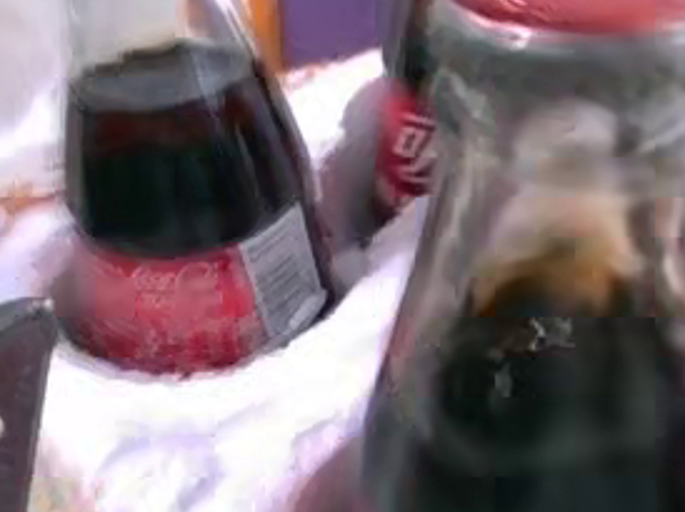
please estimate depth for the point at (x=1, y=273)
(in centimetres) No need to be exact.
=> About 21 centimetres.
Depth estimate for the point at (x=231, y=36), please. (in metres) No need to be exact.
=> Roughly 0.18 metres from the viewpoint.
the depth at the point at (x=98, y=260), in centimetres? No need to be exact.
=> The depth is 19 centimetres.
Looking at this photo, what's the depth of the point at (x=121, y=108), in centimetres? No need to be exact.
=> Estimated at 18 centimetres.
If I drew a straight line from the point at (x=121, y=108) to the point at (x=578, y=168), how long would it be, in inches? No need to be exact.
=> Estimated: 4 inches.
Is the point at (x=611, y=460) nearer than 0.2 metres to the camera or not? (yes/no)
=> Yes
